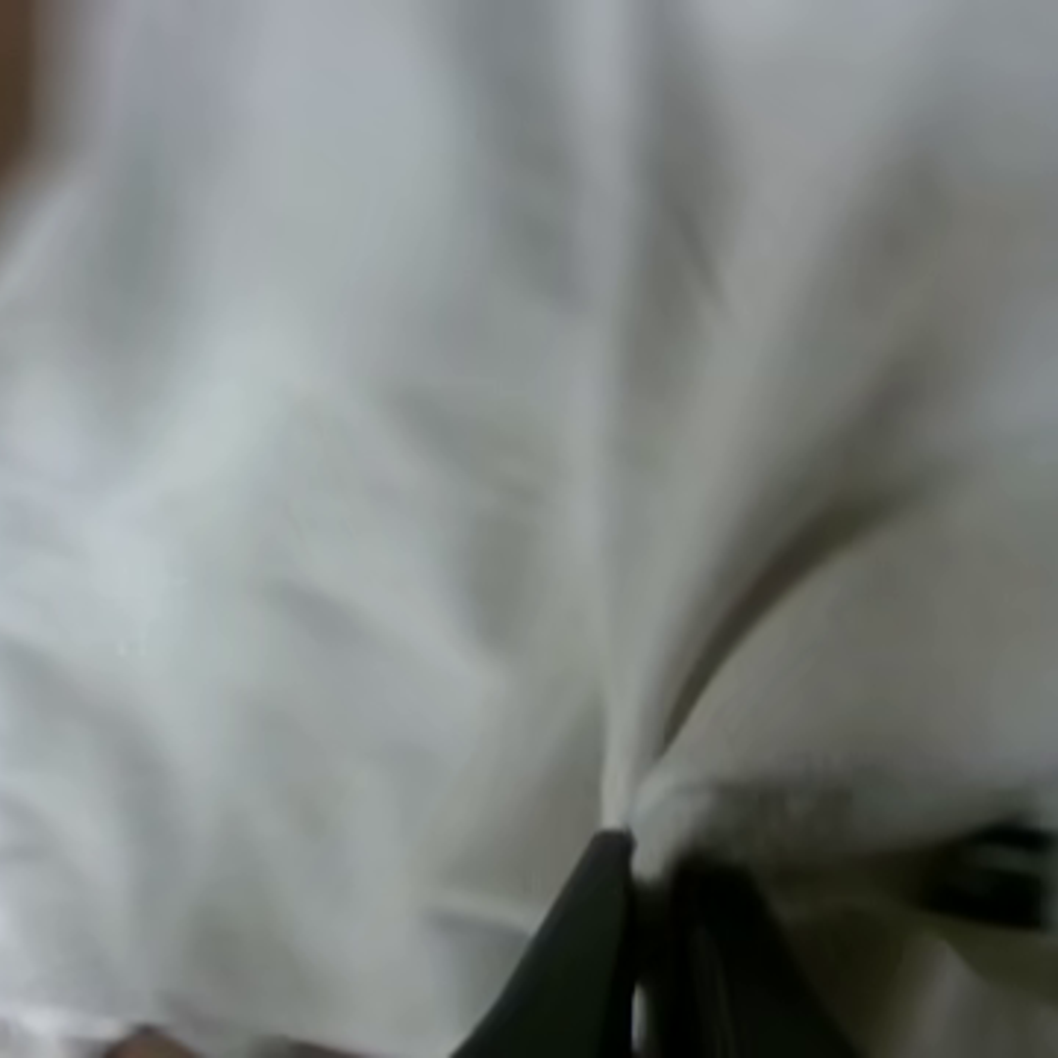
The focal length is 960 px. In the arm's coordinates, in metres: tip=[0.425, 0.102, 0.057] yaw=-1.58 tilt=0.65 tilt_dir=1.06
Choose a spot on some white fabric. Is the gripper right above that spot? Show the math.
White fabric: at (777, 430)
Spot straight below the gripper: (903, 694)
Error right in the picture ~ -0.023 m
Error up in the picture ~ 0.042 m
Picture right, in the arm's axes = (cos(yaw), sin(yaw)) = (cos(-1.58), sin(-1.58)) = (-0.009, -1.000)
Picture up, in the arm's axes = (-sin(yaw), cos(yaw)) = (1.000, -0.009)
Move = error right * picture right + error up * picture up = -0.023 * (-0.009, -1.000) + 0.042 * (1.000, -0.009) = (0.042, 0.023) m
Goal = tip + move = (0.425, 0.102) + (0.042, 0.023) = (0.467, 0.125) m
Length of the move = sqrt(0.042**2 + 0.023**2) = 0.048 m
Lined up (within 0.02 m)? 0.048 >= 0.02, so no
